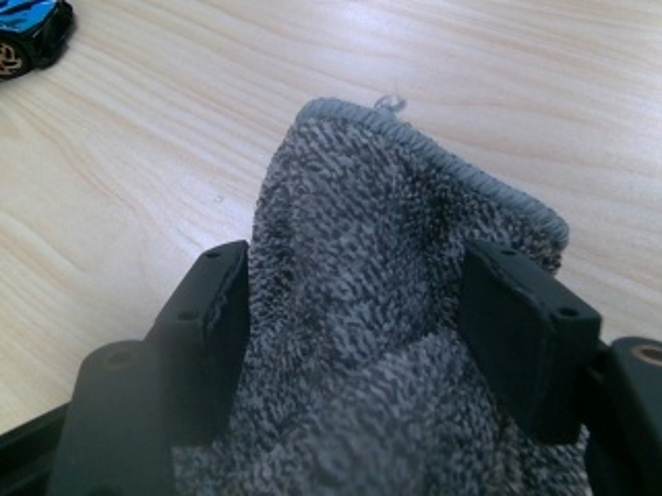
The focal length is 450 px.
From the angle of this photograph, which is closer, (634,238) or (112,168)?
(634,238)

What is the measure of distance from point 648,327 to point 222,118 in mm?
165

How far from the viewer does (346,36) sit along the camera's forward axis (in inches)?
8.04

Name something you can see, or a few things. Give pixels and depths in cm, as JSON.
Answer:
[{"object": "grey speckled terry cloth", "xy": [375, 269], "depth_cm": 7.8}]

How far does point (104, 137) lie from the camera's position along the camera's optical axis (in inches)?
7.36

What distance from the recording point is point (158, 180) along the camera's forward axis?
0.17 meters

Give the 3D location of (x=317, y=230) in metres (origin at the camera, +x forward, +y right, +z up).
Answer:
(0.081, -0.002, 0.003)

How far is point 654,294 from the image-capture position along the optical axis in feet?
0.44

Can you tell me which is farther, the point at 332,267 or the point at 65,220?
the point at 65,220

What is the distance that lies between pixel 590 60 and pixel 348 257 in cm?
16.5

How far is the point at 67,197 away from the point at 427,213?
148 mm

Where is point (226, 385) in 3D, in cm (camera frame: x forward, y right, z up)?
(7.9, -1.9, -2.4)

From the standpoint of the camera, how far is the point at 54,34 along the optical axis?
0.21 metres

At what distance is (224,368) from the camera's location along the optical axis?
0.08 metres

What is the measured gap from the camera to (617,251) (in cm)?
14.2

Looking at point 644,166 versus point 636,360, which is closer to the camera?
point 636,360

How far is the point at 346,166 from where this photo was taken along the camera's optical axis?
8.2cm

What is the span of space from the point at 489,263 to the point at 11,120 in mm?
217
